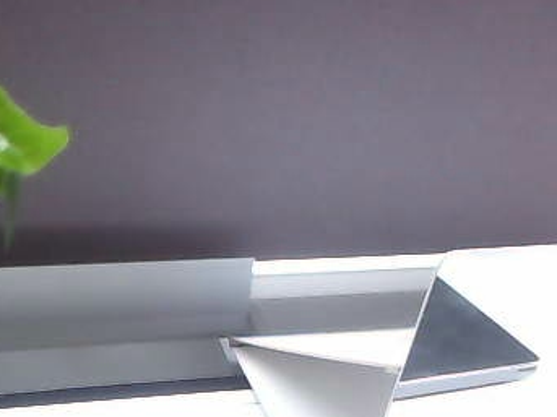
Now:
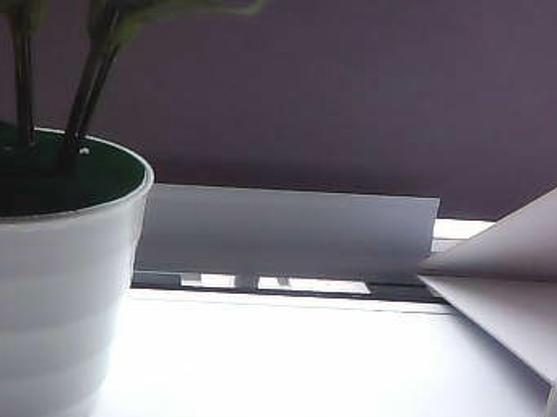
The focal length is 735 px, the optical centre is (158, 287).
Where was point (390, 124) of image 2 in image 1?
[201, 179]
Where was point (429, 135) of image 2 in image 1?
[242, 187]
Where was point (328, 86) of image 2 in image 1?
[132, 148]
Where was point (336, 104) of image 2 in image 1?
[143, 164]
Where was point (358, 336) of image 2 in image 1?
out of view
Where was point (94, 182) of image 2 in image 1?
out of view
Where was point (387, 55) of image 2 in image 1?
[192, 115]
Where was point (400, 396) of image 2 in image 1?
out of view
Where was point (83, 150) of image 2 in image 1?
out of view
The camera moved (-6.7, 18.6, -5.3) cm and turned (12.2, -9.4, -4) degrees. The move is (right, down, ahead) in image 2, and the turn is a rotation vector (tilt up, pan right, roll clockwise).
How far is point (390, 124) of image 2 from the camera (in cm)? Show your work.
In image 1: (201, 179)
Lens distortion: small
Corrected for the turn = (201, 179) rotated by (-12.2, 9.4, 4) degrees = (326, 343)
Shift in y = 343 - 124 = 219 px
Pixels from centre = 343 - 287 = 56 px
Depth = (focal length * move down - pixels from centre * move ahead) / shift = (735 * 18.6 - 56 * (-5.3)) / 219 = (13671 - (-296.8)) / 219 = 13967.8 / 219 = 63.8 cm
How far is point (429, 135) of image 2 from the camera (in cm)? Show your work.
In image 1: (242, 187)
Lens distortion: small
Corrected for the turn = (242, 187) rotated by (-12.2, 9.4, 4) degrees = (369, 354)
Shift in y = 354 - 135 = 219 px
Pixels from centre = 354 - 287 = 67 px
Depth = (focal length * move down - pixels from centre * move ahead) / shift = (735 * 18.6 - 67 * (-5.3)) / 219 = (13671 - (-355.1)) / 219 = 14026.1 / 219 = 64.0 cm
